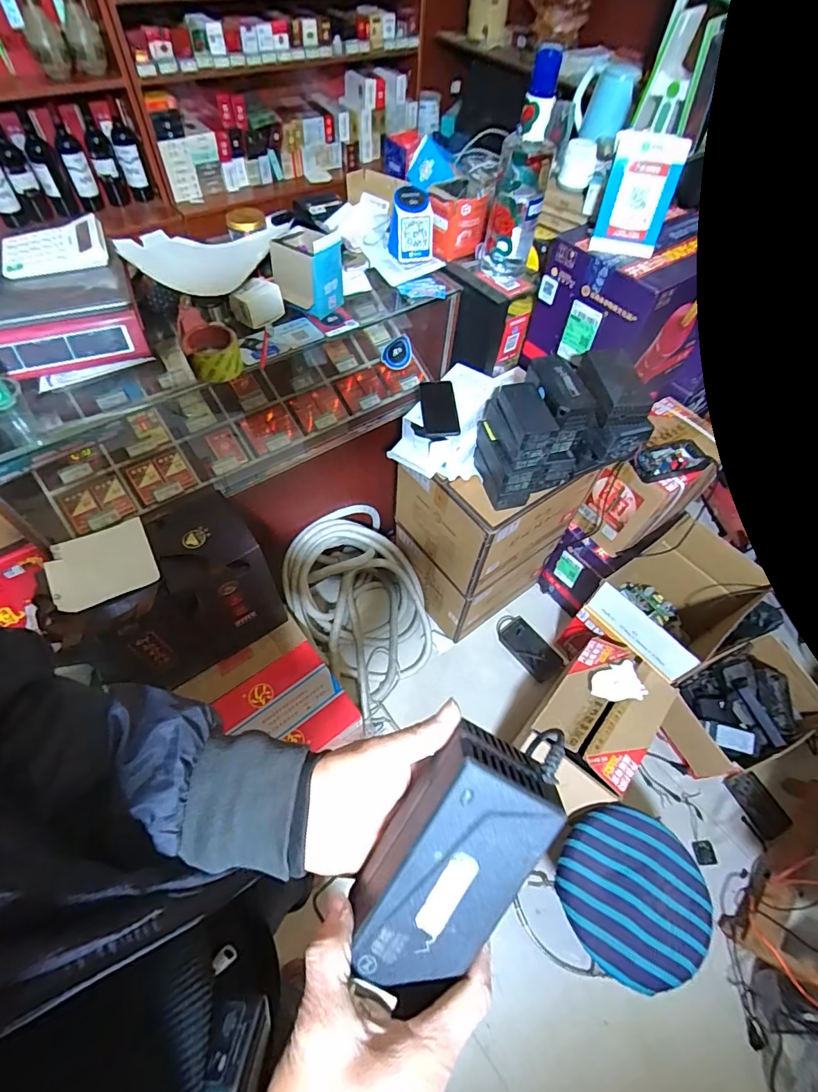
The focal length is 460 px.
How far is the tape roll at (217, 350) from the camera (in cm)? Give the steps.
Opposite edges: (213, 322), (213, 384)
Actual span ≈ 11.1 cm
Span in the image = 384 - 322 = 62 px
Distance = focal length · actual span / span in the image = 460 · 11.1 / 62 = 82.4 cm
